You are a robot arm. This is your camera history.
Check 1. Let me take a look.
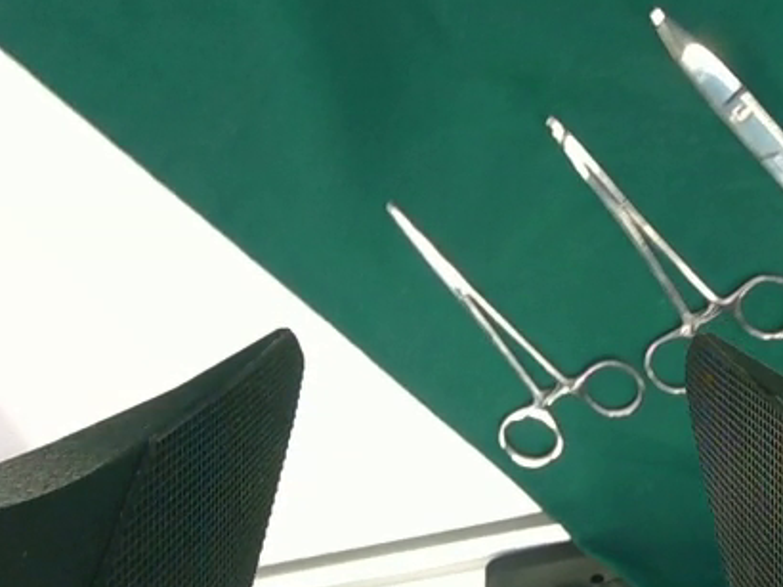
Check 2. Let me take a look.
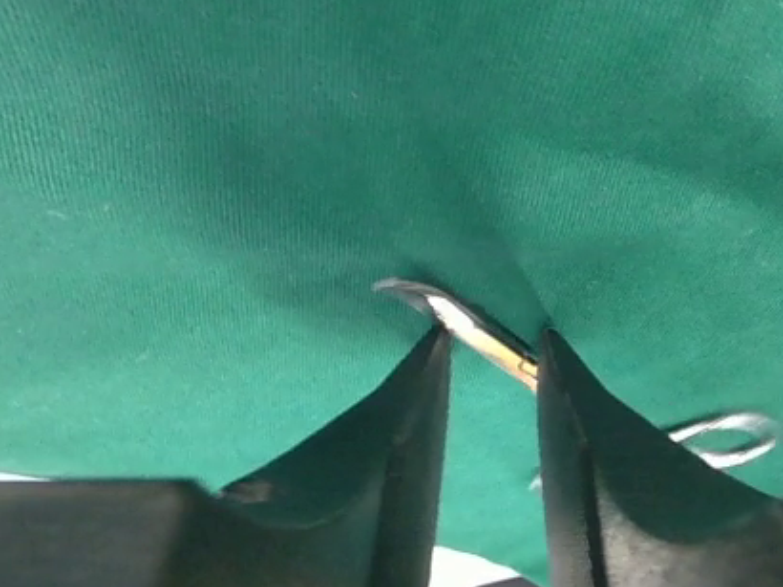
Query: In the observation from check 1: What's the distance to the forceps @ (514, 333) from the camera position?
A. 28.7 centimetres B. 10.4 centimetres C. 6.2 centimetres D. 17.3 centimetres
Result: A.
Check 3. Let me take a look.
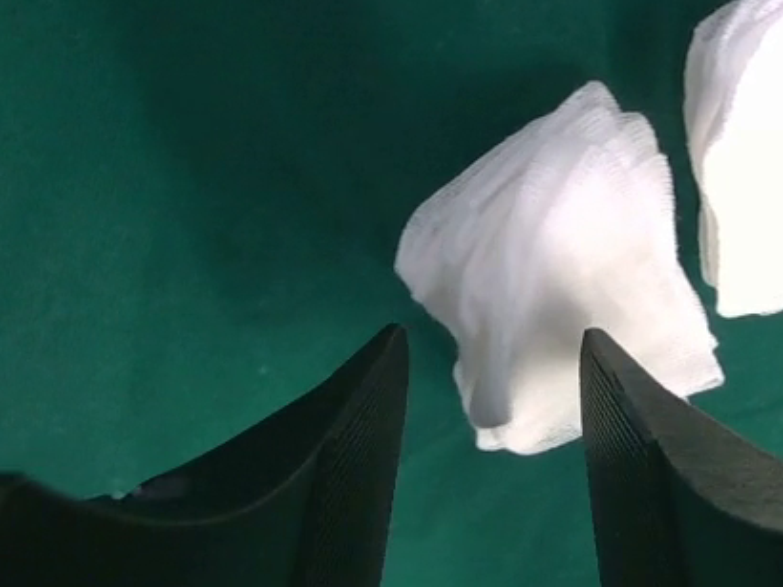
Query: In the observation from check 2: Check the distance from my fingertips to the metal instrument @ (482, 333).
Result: 0.8 centimetres
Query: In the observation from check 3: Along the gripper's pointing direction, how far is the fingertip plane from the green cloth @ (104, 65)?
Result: 1.8 centimetres
